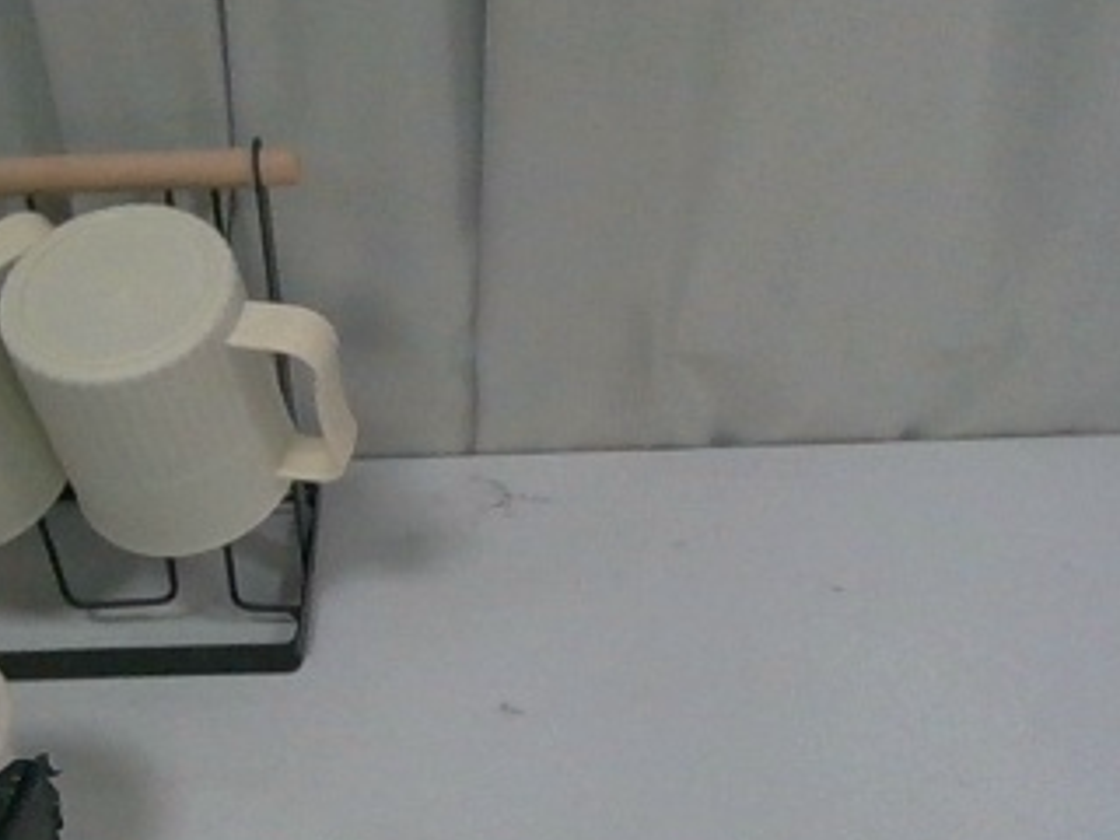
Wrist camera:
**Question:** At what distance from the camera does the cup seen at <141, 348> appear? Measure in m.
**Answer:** about 0.412 m

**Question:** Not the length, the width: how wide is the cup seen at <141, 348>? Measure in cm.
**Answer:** about 8.7 cm

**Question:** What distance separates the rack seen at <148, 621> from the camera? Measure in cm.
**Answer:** about 52.6 cm

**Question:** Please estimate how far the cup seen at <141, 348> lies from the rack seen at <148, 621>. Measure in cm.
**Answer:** about 15.0 cm

